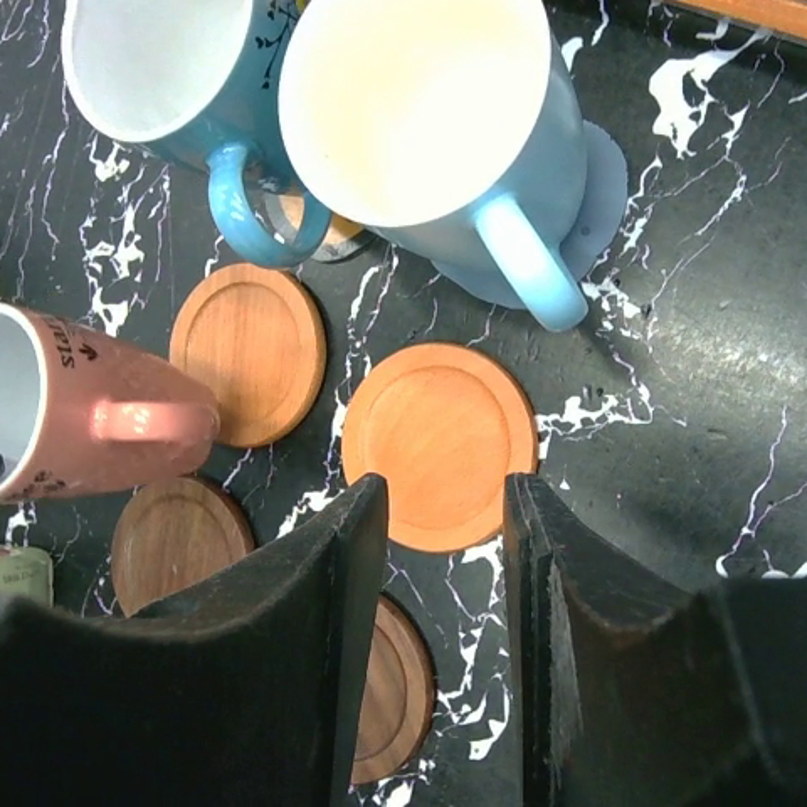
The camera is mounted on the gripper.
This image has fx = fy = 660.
Mirror this picture across its vertical midline: is the bare orange-brown coaster at (249,337) now left or right of centre?
A) left
B) right
Answer: B
If a curtain were drawn across the photo starting from the left edge, would the light-brown coaster at (182,530) be hidden before the centre is?
A) no
B) yes
Answer: B
